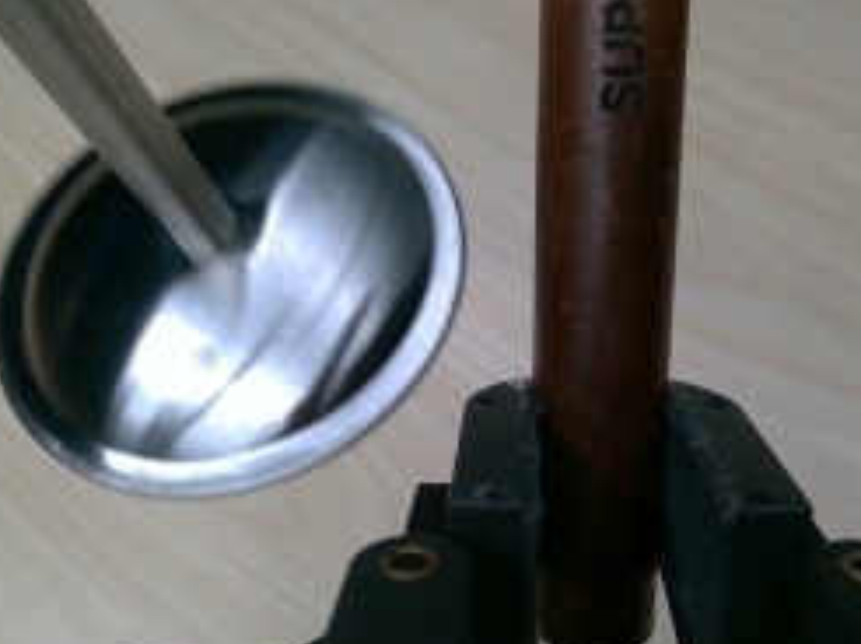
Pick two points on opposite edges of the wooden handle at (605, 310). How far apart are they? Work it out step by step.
Real size ~ 1.5 cm
Endpoints: (536, 308), (669, 312)
Size in pixels = sqrt((669 - 536)**2 + (312 - 308)**2) = 133 px
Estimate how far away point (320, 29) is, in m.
0.27
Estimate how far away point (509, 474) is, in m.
0.08
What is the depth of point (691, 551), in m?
0.08
